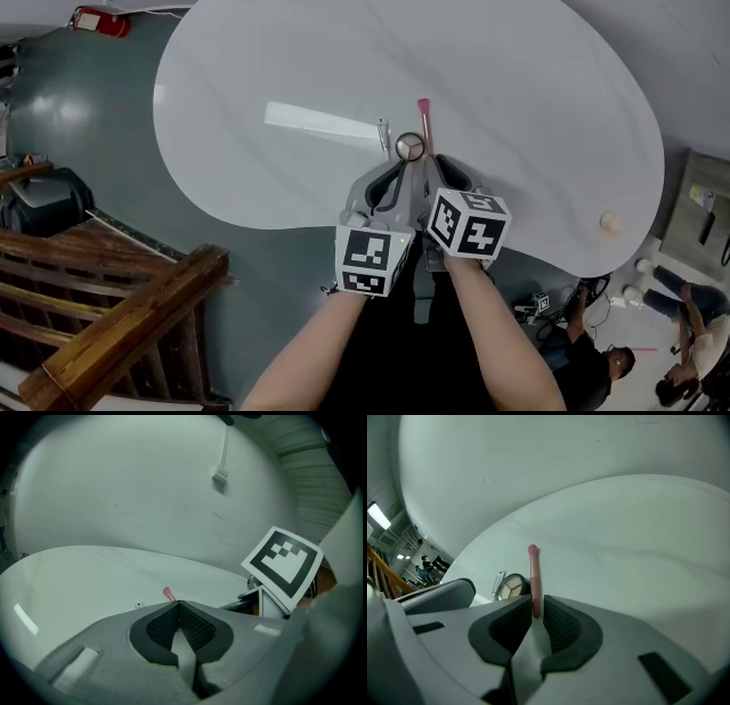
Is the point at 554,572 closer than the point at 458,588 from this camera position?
No

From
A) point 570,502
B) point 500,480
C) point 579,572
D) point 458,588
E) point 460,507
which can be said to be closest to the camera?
point 458,588

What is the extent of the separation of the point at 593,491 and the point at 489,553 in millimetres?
350

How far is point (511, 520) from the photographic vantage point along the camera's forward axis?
1.176 ft

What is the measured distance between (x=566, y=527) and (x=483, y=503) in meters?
0.571

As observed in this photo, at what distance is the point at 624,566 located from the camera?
3.95 inches

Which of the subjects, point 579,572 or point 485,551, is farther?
point 485,551

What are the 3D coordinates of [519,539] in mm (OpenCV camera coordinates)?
(-72, -49, 235)

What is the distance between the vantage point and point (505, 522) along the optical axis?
38.7cm

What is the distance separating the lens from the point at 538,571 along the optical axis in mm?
150

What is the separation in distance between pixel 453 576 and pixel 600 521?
52.5cm

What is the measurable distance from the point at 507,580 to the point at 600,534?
157 millimetres

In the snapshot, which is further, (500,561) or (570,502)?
(570,502)

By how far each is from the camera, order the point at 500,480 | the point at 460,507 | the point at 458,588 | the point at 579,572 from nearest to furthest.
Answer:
the point at 458,588 → the point at 579,572 → the point at 500,480 → the point at 460,507

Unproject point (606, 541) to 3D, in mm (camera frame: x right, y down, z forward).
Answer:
(81, -24, 129)

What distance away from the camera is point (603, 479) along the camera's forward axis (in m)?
0.255

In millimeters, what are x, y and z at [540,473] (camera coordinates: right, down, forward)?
(-25, -328, 299)

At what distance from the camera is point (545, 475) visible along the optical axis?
30.3 cm

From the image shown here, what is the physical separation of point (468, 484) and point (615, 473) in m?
0.716

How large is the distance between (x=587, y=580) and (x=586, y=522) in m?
0.112

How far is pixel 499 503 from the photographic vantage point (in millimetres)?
447

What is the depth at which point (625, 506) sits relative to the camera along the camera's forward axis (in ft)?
0.490

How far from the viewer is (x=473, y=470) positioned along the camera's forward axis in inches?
11.75
